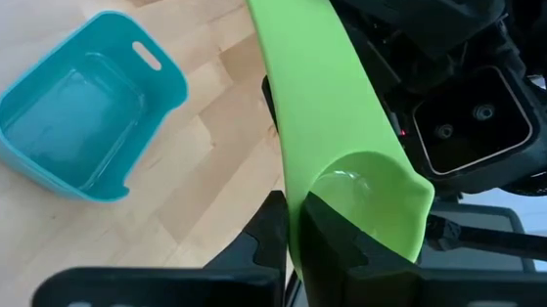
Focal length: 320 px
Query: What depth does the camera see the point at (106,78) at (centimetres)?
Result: 30.5 cm
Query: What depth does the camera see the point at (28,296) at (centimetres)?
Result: 22.5 cm
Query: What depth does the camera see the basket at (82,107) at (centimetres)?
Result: 28.2 cm
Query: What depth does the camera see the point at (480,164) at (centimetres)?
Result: 14.5 cm
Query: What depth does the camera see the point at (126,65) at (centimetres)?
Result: 31.1 cm
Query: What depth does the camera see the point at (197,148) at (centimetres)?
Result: 38.9 cm
